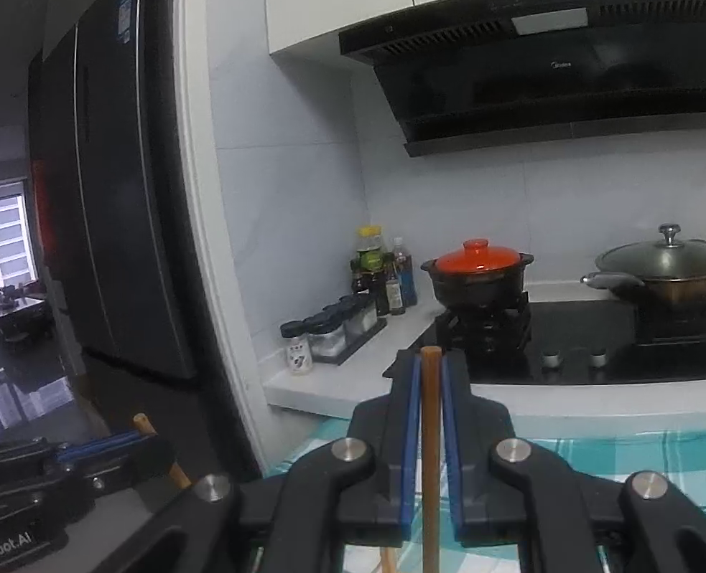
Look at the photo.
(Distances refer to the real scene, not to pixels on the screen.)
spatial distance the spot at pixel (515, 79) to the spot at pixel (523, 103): 64 mm
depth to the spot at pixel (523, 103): 890 mm
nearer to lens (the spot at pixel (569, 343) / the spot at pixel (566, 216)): The spot at pixel (569, 343)
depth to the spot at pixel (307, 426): 918 mm
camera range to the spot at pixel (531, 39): 774 mm
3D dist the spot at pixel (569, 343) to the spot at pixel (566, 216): 389 mm
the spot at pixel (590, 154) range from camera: 958 mm
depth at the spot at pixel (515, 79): 854 mm
